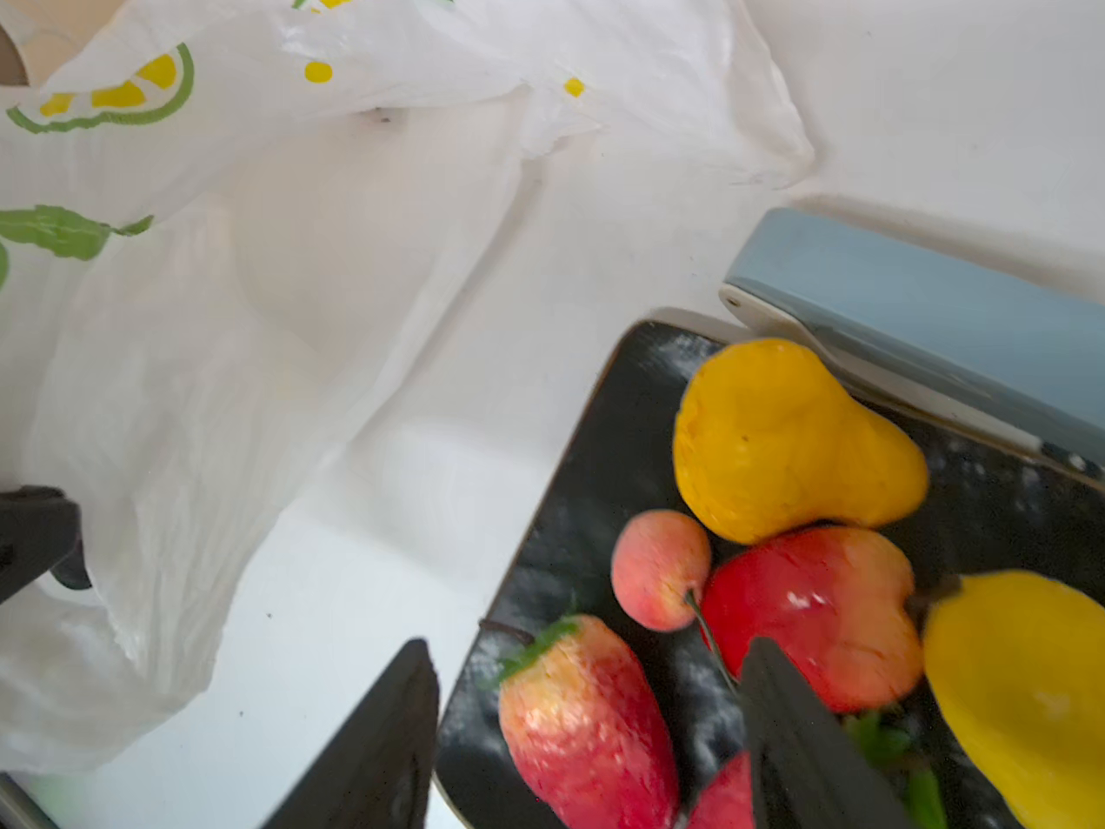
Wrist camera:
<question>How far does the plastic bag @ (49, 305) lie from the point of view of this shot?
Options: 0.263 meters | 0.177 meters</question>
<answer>0.177 meters</answer>
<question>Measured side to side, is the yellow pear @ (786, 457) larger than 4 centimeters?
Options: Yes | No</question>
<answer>Yes</answer>
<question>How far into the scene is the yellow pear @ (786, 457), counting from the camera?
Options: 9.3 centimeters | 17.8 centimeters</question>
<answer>17.8 centimeters</answer>
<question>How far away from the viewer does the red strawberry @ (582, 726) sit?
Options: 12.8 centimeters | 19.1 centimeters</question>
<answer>19.1 centimeters</answer>
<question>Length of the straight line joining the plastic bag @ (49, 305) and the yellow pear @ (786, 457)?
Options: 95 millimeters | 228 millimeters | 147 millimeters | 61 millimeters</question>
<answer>228 millimeters</answer>
